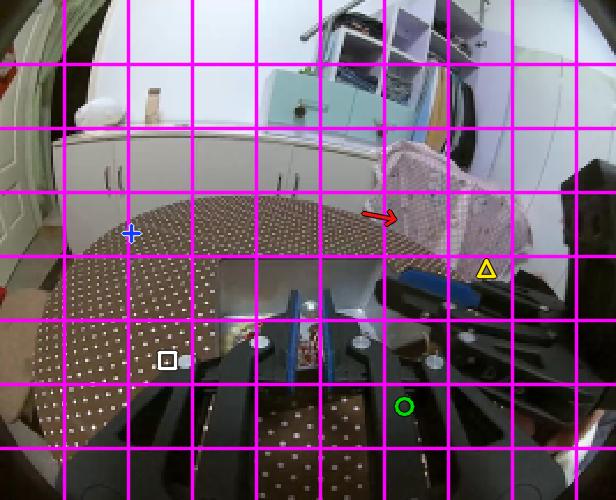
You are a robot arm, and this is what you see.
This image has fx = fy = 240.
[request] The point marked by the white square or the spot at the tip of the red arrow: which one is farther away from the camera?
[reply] The spot at the tip of the red arrow
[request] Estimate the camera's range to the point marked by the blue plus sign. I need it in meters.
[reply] 0.256 m
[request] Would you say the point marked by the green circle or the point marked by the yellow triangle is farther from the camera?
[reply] The point marked by the yellow triangle
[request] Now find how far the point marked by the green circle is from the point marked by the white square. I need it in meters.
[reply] 0.168 m
